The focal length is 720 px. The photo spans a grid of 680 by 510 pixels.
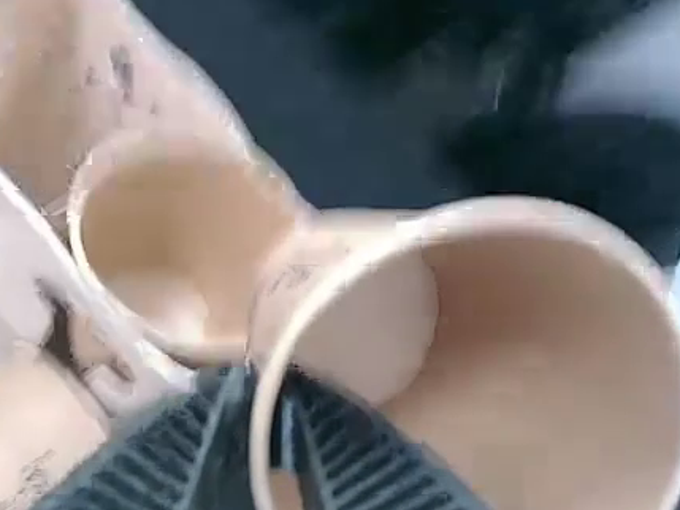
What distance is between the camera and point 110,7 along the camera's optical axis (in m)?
0.24

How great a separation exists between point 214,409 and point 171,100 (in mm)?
155

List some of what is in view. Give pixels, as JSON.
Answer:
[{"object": "paper cup", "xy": [558, 371]}]

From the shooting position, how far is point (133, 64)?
0.806 ft

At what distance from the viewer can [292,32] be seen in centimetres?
48.1

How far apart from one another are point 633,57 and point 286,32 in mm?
596

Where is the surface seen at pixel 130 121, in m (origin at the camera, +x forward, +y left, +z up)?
(0.263, 0.077, 0.049)

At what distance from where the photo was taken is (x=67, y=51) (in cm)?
25.7

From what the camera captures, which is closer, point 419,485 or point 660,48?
point 419,485

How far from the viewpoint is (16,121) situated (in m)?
0.28

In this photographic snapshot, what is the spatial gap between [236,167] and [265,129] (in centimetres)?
20.6

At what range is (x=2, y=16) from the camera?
230 millimetres

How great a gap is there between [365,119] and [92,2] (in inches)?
10.50

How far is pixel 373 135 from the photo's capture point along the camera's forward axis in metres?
0.48

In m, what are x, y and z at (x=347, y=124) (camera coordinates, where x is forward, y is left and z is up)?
(0.476, -0.005, 0.086)

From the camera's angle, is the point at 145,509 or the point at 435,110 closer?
the point at 145,509

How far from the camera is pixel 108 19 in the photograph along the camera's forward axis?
0.785 ft

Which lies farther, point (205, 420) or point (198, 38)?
point (198, 38)
